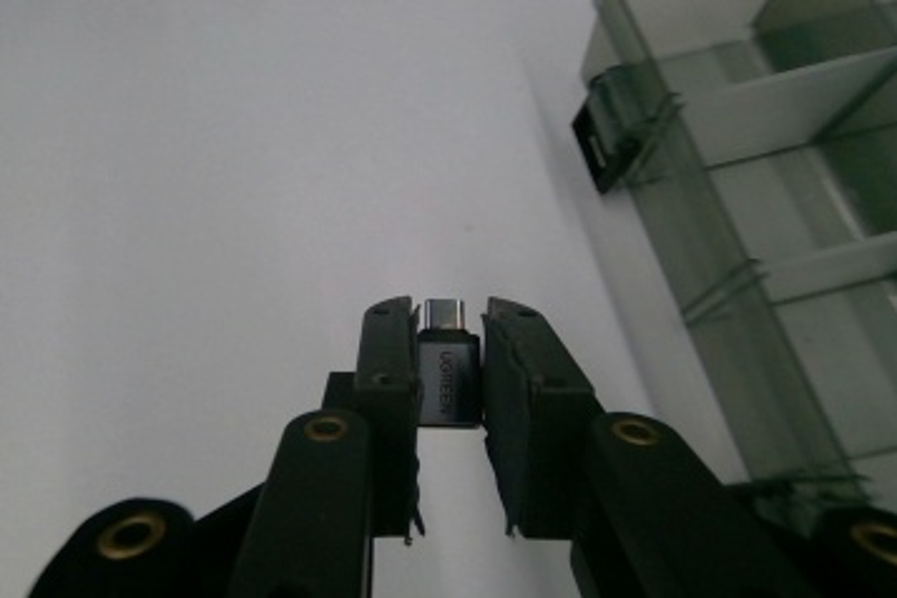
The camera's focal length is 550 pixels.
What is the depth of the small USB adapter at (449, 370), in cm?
9.7
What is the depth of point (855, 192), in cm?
16.6
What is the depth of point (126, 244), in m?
0.190
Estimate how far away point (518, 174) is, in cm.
18.5
